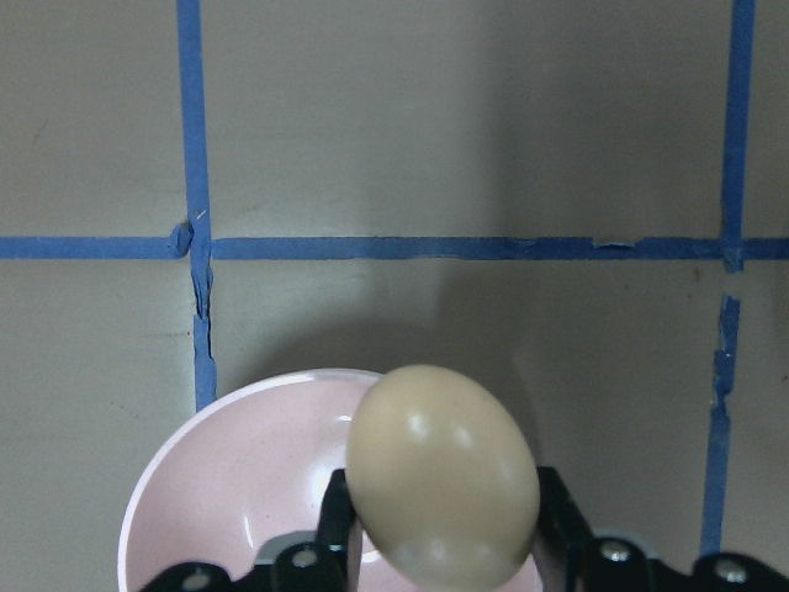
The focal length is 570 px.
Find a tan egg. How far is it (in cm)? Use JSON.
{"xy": [445, 486], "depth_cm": 13.1}
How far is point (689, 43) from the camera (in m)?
0.246
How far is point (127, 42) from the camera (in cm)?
24.6
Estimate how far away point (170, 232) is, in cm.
25.6
